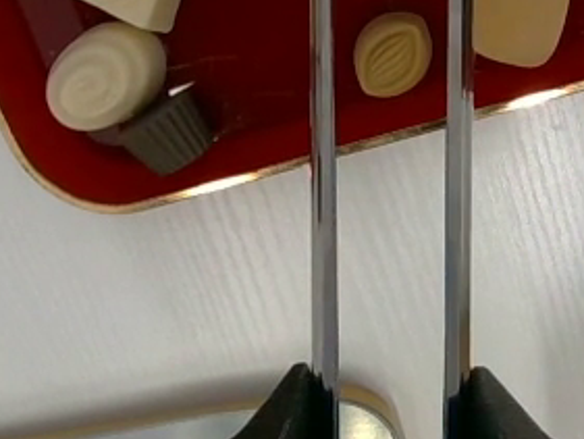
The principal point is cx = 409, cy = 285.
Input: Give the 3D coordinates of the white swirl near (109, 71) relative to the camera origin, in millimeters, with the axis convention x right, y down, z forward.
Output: (-85, -61, 231)
